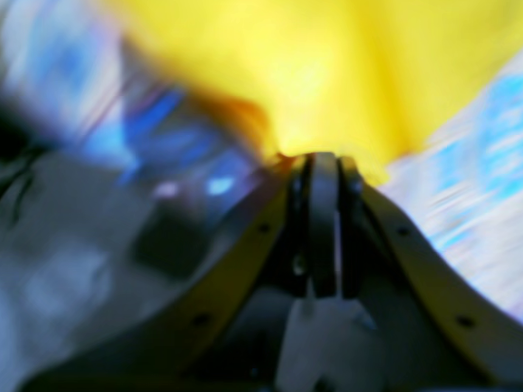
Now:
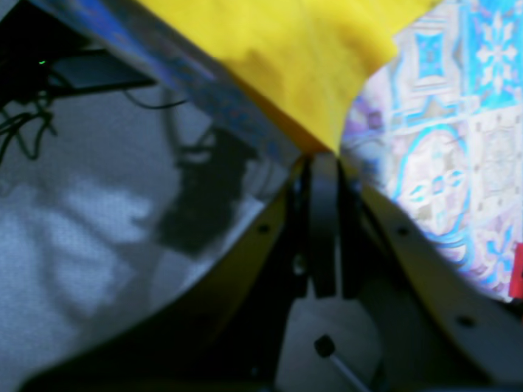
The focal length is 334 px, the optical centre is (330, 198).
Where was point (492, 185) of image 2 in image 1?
[509, 274]
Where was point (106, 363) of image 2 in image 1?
on the gripper
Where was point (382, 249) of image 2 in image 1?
on the gripper
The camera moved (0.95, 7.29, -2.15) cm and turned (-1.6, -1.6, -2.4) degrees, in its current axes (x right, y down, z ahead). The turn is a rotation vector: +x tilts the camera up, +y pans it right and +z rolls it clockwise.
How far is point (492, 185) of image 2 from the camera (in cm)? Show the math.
Match in image 1: (509, 274)
Lens distortion: small
With the camera's turn undone = (509, 274) rotated by (1.6, 1.6, 2.4) degrees = (517, 273)
Parallax in y = 273 - 185 = 88 px
Pixels from centre = 273 - 198 = 75 px
Depth = (focal length × move down - pixels from centre × move ahead) / parallax = (334 × 7.29 - 75 × (-2.15)) / 88 = (2434.86 - (-161.25)) / 88 = 2596.11 / 88 = 29.5 cm
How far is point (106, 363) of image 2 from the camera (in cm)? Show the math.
Match in image 1: it moves with the camera, so can't triangulate
Estimated depth ≈ 4.7 cm
